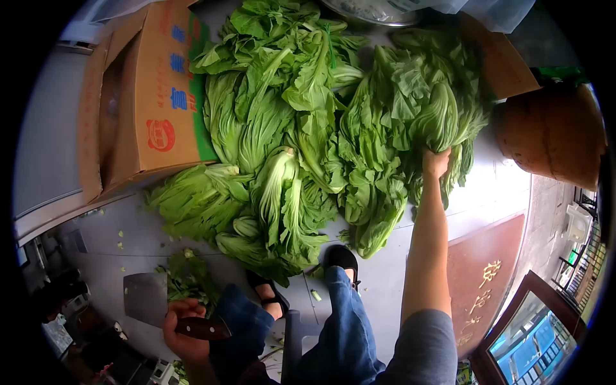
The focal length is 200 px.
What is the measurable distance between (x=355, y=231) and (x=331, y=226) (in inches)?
3.00

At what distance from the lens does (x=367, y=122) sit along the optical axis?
16.47 inches

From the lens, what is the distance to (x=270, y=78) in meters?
0.355

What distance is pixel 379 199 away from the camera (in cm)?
45.2

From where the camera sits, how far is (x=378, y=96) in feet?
1.358

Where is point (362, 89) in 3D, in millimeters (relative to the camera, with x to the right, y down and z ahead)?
(121, -266, 420)

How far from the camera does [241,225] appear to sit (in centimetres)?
53.2

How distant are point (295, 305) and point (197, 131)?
0.678m

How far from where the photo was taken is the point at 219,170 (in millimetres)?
441

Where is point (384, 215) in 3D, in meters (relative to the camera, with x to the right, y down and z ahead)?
(0.167, 0.041, 0.441)

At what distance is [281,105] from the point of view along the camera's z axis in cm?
43.2

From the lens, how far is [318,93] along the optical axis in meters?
0.394

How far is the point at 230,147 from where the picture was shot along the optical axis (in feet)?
1.496

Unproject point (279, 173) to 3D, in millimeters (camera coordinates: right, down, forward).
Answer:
(-74, -55, 428)

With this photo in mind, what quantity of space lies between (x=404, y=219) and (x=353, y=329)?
380mm
